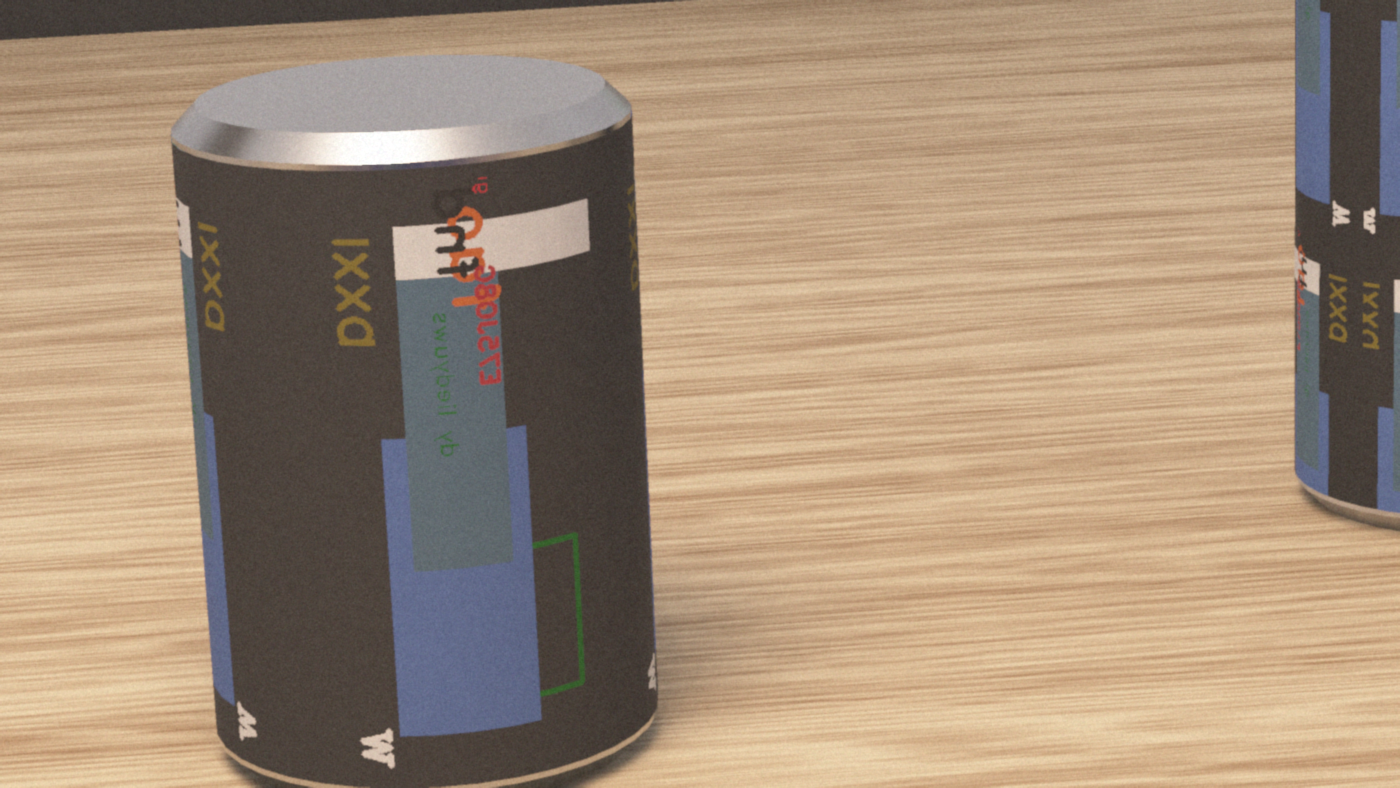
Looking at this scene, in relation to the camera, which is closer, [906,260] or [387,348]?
[387,348]

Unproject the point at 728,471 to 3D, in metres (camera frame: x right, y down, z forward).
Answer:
(0.006, 0.016, 0.787)

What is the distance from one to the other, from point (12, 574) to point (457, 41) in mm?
583

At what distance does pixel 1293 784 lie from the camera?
606mm

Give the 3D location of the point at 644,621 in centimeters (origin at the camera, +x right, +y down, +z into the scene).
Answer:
(-0.9, 3.7, 62.6)

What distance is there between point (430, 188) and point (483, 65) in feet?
0.191

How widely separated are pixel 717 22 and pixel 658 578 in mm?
616

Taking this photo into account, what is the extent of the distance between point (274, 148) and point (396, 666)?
84 millimetres

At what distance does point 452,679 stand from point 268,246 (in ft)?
0.244

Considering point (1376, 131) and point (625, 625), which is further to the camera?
point (1376, 131)

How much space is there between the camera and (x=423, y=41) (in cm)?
130.1

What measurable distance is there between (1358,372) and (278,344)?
0.760 ft

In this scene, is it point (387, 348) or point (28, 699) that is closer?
point (387, 348)

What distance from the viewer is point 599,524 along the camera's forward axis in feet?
1.998

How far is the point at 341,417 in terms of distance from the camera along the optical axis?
59.0 cm

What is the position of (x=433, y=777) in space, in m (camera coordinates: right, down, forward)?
(-0.042, 0.061, 0.605)

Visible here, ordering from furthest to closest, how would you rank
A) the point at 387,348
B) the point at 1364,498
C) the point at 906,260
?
the point at 906,260, the point at 1364,498, the point at 387,348

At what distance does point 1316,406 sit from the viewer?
0.736 metres

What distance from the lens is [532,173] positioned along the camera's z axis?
23.10 inches

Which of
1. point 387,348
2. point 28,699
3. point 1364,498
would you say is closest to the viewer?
point 387,348

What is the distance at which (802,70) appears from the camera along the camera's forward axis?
1.221 m

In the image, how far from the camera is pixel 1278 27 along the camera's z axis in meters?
1.262

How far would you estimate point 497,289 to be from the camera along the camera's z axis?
58.8 cm
